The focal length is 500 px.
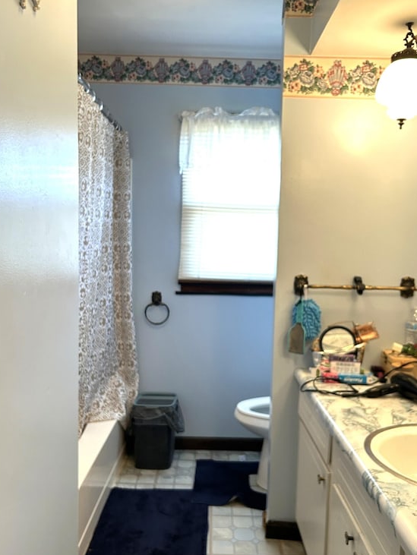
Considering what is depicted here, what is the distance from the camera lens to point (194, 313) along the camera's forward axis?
3.24 meters

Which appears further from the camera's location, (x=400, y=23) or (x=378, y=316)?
(x=378, y=316)

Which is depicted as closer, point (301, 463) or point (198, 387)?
point (301, 463)

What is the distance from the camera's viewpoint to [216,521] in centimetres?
243

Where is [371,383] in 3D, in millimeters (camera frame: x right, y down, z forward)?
(634, 410, 1924)

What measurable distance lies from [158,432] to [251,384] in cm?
69

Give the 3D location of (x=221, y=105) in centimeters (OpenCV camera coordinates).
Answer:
(8, -106, 315)

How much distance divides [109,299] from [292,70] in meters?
1.58

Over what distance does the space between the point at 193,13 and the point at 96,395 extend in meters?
2.03

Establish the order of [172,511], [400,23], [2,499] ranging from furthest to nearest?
1. [172,511]
2. [400,23]
3. [2,499]

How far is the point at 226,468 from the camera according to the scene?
2990 mm

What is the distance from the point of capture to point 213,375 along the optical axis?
325 centimetres

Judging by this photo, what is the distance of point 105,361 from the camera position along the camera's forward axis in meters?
2.87

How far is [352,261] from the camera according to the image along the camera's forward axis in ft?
7.06

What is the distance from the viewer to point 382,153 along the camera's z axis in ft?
6.91

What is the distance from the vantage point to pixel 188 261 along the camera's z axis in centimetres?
320

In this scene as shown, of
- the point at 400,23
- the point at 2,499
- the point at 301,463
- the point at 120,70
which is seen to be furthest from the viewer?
the point at 120,70

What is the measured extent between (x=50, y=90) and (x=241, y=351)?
2.32 meters

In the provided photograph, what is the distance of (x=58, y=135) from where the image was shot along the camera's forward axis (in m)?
1.25

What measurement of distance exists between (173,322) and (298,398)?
1219 mm

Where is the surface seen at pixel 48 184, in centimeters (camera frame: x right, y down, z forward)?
(-37, -21, 118)

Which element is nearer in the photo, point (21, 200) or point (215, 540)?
point (21, 200)

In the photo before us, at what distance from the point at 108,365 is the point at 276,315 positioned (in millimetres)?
1202
